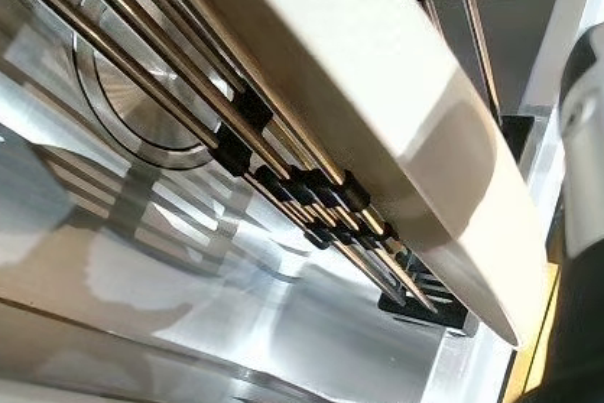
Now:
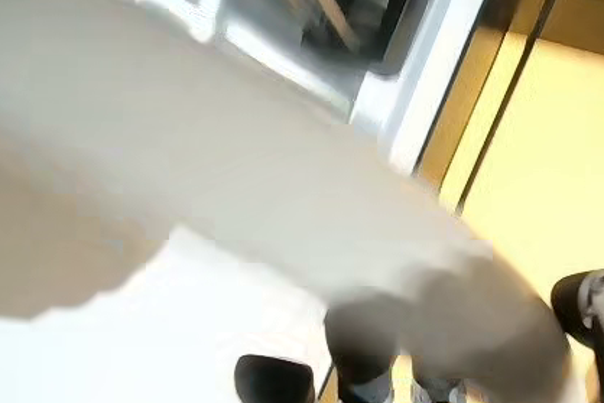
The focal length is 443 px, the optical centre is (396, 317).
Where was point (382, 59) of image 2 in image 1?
[462, 326]
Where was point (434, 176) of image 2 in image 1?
out of view
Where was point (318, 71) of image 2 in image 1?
[395, 337]
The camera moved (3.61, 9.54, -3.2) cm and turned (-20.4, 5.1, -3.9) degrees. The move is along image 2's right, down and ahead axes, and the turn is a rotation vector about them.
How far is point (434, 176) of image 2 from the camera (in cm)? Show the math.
Same point in image 1: out of view, so can't triangulate
Estimated depth ≈ 50.5 cm
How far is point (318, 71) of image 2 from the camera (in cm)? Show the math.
Same point in image 1: (395, 337)
Lens distortion: small
With the camera's turn undone = (395, 337) rotated by (20.4, -5.1, 3.9) degrees = (358, 173)
Shift in y = 173 - 71 = 102 px
Pixels from centre = 173 - 317 = -144 px
Depth = (focal length × move down - pixels from centre × move ahead) / shift = (443 × 9.54 - (-144) × (-3.2)) / 102 = (4226.22 - 460.8) / 102 = 3765.42 / 102 = 36.9 cm
